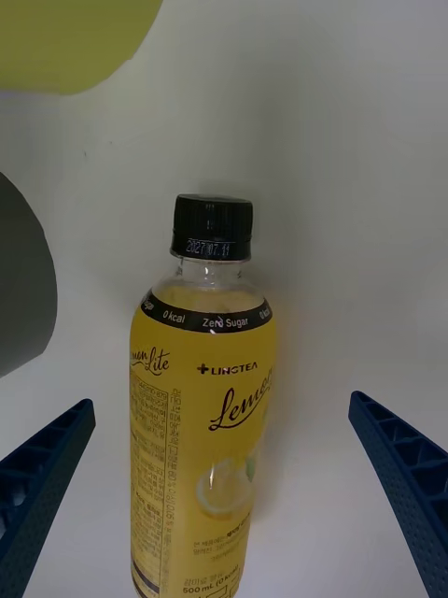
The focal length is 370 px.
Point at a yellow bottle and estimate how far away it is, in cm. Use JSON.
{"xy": [203, 356], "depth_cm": 13.1}
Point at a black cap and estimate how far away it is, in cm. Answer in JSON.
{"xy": [198, 227], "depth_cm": 13.4}
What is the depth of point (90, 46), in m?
0.157
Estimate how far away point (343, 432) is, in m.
0.178
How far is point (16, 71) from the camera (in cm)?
15.5
